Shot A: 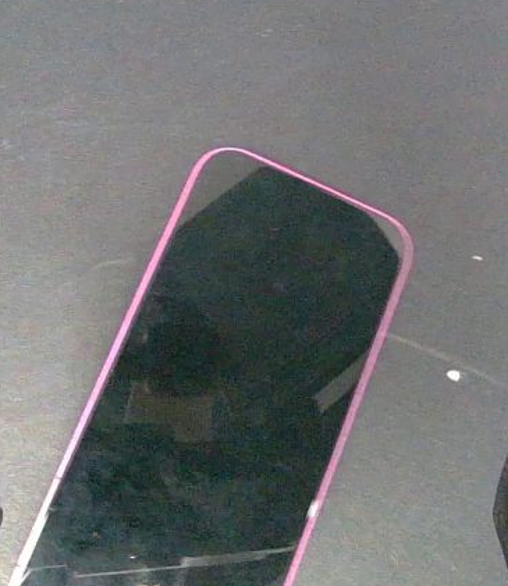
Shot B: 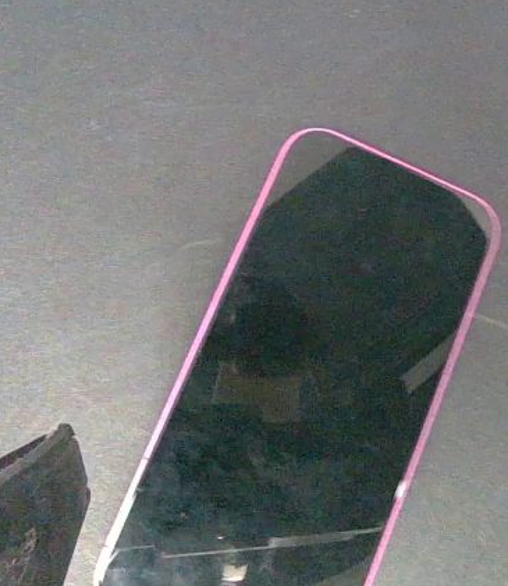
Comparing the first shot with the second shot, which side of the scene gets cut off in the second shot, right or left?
Right

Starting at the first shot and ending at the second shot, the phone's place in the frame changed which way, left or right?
Right

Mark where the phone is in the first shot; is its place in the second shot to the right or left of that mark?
Right

